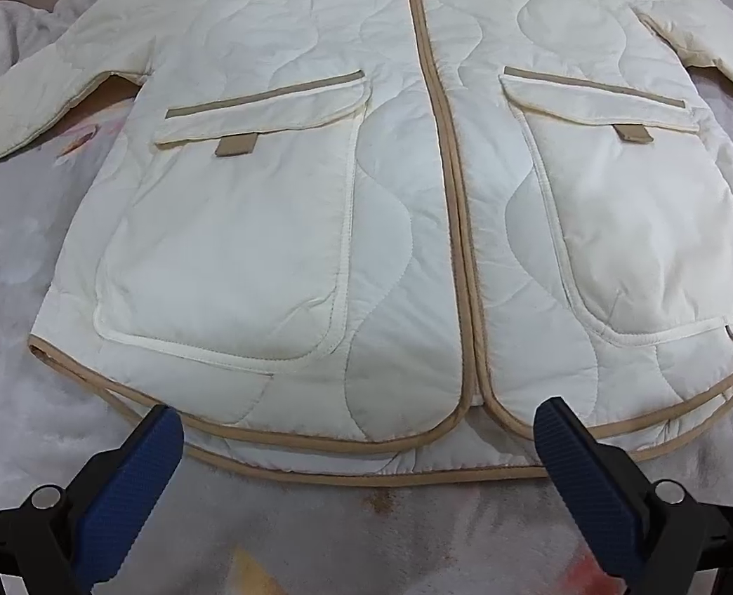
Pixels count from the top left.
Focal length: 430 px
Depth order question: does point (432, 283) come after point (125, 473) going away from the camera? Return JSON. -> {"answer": true}
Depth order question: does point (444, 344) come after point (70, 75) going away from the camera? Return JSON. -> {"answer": false}
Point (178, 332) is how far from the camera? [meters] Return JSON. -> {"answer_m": 0.214}
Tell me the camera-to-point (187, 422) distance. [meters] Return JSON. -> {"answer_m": 0.198}
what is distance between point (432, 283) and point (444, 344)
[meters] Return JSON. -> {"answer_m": 0.032}
